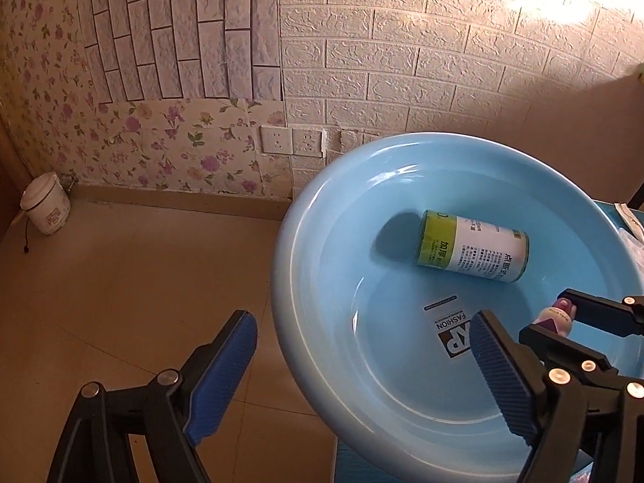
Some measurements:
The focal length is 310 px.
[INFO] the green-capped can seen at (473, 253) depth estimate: 0.231 m
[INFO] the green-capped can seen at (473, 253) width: 0.046 m
